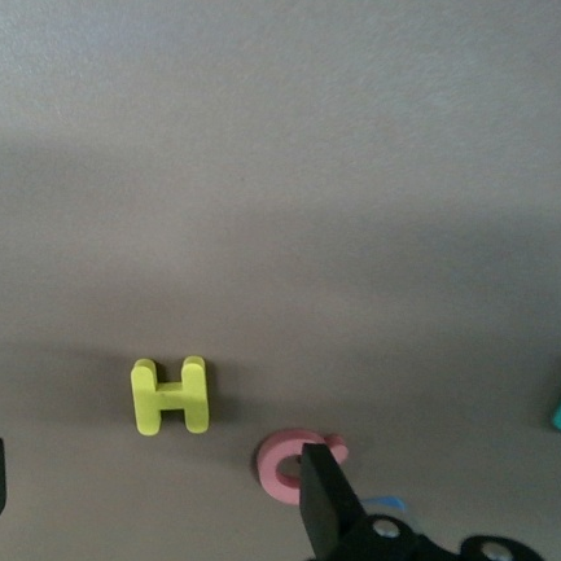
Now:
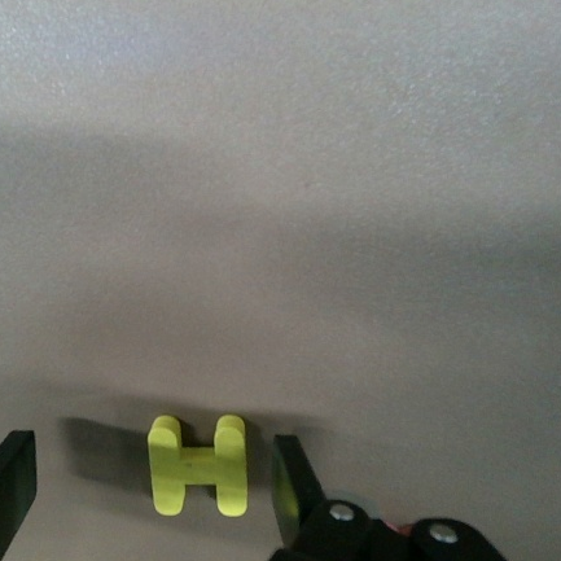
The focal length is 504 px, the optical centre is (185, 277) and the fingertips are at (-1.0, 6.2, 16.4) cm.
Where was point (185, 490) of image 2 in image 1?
[161, 415]
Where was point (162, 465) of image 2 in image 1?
[142, 397]
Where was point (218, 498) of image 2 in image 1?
[186, 419]
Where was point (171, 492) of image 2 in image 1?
[150, 417]
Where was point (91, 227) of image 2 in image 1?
[82, 214]
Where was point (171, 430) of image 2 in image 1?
[149, 371]
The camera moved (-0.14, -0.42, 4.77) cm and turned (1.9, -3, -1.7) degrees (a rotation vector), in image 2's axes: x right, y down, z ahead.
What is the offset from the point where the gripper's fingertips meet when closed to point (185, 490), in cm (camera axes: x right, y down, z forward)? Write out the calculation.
Same point in image 1: (161, 415)
Lens distortion: small
Without the rotation = (161, 415) rotated by (-1.9, 3, 1.7) degrees = (183, 433)
Shift in y = 433 - 490 = -57 px
Pixels from centre = 433 - 277 = 156 px
Depth = (focal length * move down - pixels from centre * move ahead) / shift = (504 * (-0.42) - 156 * 4.77) / (-57) = (-211.68 - 744.12) / (-57) = -955.8 / (-57) = 16.8 cm
Right of the camera = (x - centre x) * depth / focal length = (185 - 185) * 16.8 / 504 = 0.0 cm
Down from the camera = (y - centre y) * depth / focal length = (490 - 277) * 16.8 / 504 = 7.1 cm
From the fingertips = (right, down, depth) - fingertips = (0.0, 7.1, 16.8) - (-1.0, 6.2, 16.4) = (1.0, 0.9, 0.4) cm
Would the fingertips close on that exact spot? yes
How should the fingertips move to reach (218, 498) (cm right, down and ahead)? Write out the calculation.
Same point in image 1: (186, 419)
Lens distortion: small
Without the rotation = (186, 419) rotated by (-1.9, 3, 1.7) degrees = (208, 438)
Shift in y = 438 - 498 = -60 px
Pixels from centre = 438 - 277 = 161 px
Depth = (focal length * move down - pixels from centre * move ahead) / shift = (504 * (-0.42) - 161 * 4.77) / (-60) = (-211.68 - 767.97) / (-60) = -979.65 / (-60) = 16.3 cm
Right of the camera = (x - centre x) * depth / focal length = (218 - 185) * 16.3 / 504 = 1.1 cm
Down from the camera = (y - centre y) * depth / focal length = (498 - 277) * 16.3 / 504 = 7.1 cm
From the fingertips = (right, down, depth) - fingertips = (1.1, 7.1, 16.3) - (-1.0, 6.2, 16.4) = (2.1, 0.9, -0.1) cm
Would the fingertips close on that exact spot? maybe
